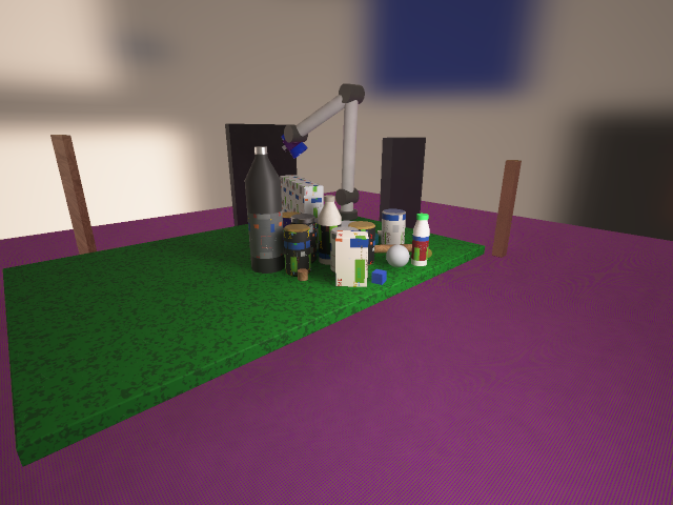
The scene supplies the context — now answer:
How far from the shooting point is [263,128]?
255.6 centimetres

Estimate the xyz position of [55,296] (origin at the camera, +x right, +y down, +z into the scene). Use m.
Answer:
(-0.624, 0.097, 0.790)

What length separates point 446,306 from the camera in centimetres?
241.5

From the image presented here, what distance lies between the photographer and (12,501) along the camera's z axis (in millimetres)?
1140

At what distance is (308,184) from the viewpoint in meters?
1.032

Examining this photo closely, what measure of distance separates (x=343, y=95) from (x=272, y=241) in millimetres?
722

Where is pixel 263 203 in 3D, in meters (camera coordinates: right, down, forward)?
(-0.177, -0.118, 0.860)

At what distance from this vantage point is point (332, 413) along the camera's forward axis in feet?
4.904

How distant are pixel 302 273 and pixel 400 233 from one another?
0.390 metres

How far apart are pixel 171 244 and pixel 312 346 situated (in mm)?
1057

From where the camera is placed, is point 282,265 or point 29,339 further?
point 282,265

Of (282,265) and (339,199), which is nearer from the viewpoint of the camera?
(282,265)

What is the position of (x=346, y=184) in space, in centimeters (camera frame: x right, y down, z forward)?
(4.0, -27.3, 143.2)

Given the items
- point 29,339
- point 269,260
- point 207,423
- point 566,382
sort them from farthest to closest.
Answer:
point 566,382 > point 207,423 > point 269,260 > point 29,339

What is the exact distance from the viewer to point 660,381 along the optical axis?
1693 mm

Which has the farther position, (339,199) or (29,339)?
(339,199)

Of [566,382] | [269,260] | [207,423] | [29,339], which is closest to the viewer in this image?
[29,339]

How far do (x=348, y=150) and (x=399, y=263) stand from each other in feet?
2.076

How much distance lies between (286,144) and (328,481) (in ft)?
4.346

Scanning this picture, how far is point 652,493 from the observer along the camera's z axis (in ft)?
3.826

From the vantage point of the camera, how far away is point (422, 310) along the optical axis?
7.735 feet

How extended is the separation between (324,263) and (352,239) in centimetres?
20.2

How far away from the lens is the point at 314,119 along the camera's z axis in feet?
4.546
